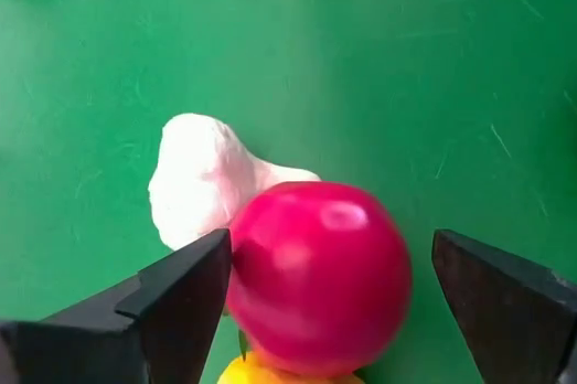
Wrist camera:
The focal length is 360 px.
**Question:** Should the TCP slide left or right to align with the white mushroom @ (209, 178)?
**Answer:** left

**Question:** From the jaws, how far left or right is the red tomato @ (319, 290) in inches? Just the number. Positive means left.
**Answer:** 0.2

**Question:** Would the gripper still be short of the white mushroom @ (209, 178) after advancing 0.6 inches in the direction it points? (yes/no)
**Answer:** yes

